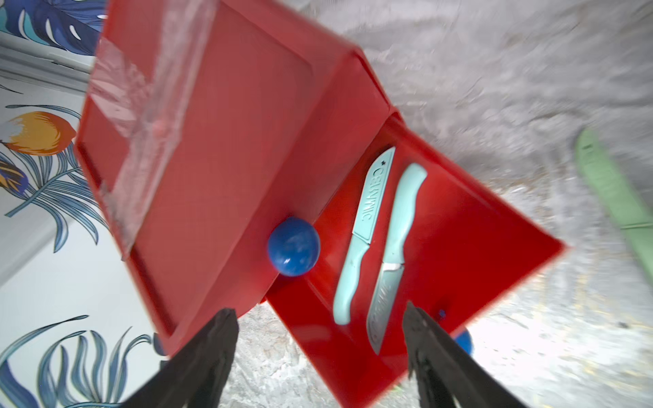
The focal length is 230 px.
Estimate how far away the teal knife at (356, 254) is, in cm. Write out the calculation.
True size ≈ 16.9 cm
Opposite edges: (338, 324), (383, 152)
Apparent size = √((383 - 338)² + (324 - 152)²) = 178 px
Depth = focal length × true size / apparent size = 230 × 16.9 / 178 = 21.8 cm
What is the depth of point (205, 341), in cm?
7.4
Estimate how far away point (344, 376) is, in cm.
19.8
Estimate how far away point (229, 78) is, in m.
0.111
